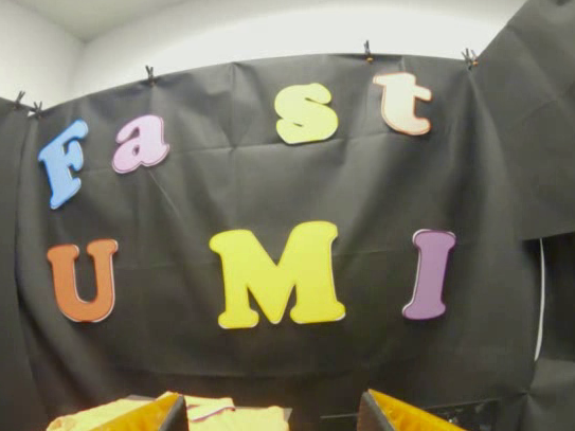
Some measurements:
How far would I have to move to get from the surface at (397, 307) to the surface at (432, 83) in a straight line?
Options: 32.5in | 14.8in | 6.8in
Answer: 32.5in
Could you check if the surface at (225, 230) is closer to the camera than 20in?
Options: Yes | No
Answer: No
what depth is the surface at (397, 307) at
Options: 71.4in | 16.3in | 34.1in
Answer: 34.1in
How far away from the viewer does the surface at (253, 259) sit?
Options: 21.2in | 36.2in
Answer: 36.2in
